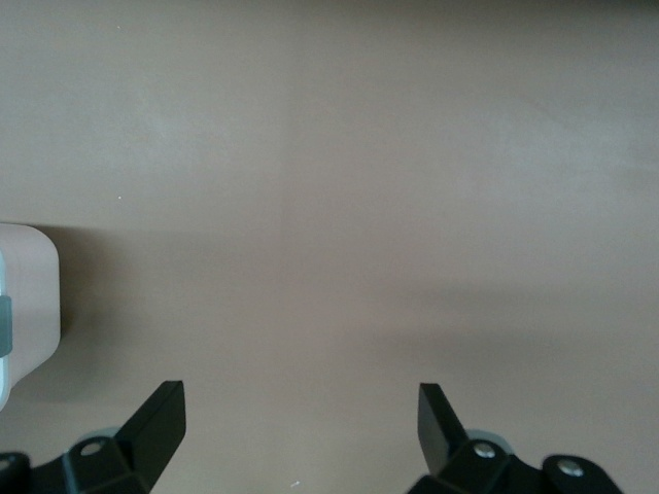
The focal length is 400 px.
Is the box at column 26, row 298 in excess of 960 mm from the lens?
no
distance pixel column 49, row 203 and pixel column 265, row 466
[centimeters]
approx. 49.0 cm
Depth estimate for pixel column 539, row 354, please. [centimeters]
approx. 59.2 cm
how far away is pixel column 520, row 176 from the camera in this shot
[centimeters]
approx. 55.4 cm
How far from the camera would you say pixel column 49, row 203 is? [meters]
approx. 0.537 m
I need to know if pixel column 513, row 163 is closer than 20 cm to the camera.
no
